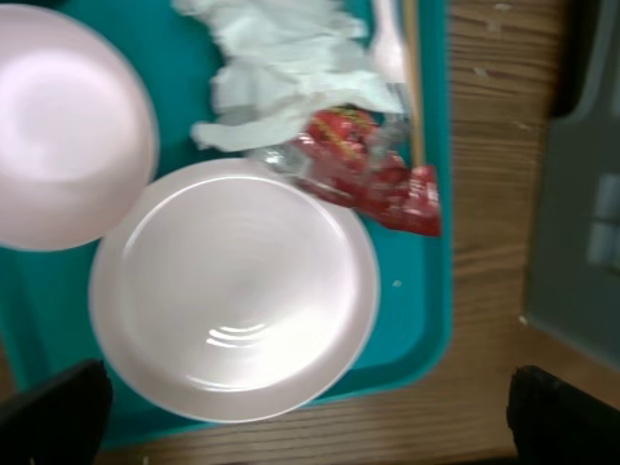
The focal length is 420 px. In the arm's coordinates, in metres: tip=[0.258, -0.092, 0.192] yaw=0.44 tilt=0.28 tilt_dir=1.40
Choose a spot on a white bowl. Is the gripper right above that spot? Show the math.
White bowl: pixel (27, 131)
Spot straight below the gripper: (262, 218)
Offset right in the image ≈ -0.138 m
Offset up in the image ≈ 0.056 m
Image right, in the arm's axes = (cos(yaw), sin(yaw)) = (cos(0.44), sin(0.44)) = (0.905, 0.426)
Image up, in the arm's axes = (-sin(yaw), cos(yaw)) = (-0.426, 0.905)
Move = offset right × image right + offset up × image up = -0.138 × (0.905, 0.426) + 0.056 × (-0.426, 0.905) = (-0.149, -0.008) m
New position = tip + move = (0.258, -0.092) + (-0.149, -0.008) = (0.109, -0.100) m
Distance to move = √((-0.149)² + (-0.008)²) = 0.149 m
Lined up (within 0.02 m)? 0.149 ≥ 0.02, so no
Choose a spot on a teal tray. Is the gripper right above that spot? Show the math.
Teal tray: pixel (35, 283)
Spot straight below the gripper: (262, 218)
Offset right in the image ≈ -0.148 m
Offset up in the image ≈ -0.041 m
Image right, in the arm's axes = (cos(yaw), sin(yaw)) = (cos(0.44), sin(0.44)) = (0.905, 0.426)
Image up, in the arm's axes = (-sin(yaw), cos(yaw)) = (-0.426, 0.905)
Move = offset right × image right + offset up × image up = -0.148 × (0.905, 0.426) + (-0.041) × (-0.426, 0.905) = (-0.116, -0.100) m
New position = tip + move = (0.258, -0.092) + (-0.116, -0.100) = (0.142, -0.192) m
Distance to move = √((-0.116)² + (-0.100)²) = 0.153 m
Lined up (within 0.02 m)? 0.153 ≥ 0.02, so no
